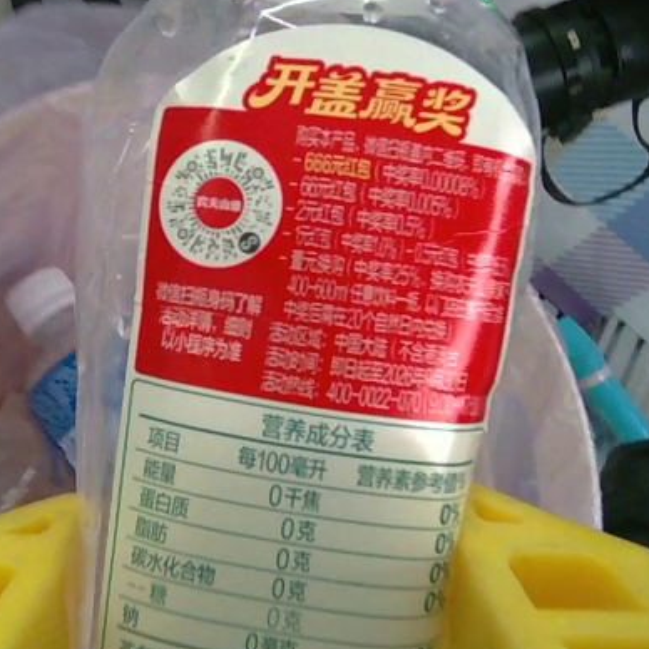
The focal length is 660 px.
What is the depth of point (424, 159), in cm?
6.5
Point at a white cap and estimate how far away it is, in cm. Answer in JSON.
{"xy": [42, 293], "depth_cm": 28.9}
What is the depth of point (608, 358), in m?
0.730
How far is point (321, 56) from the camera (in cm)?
6.5
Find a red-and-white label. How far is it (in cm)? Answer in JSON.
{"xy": [343, 173], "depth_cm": 6.5}
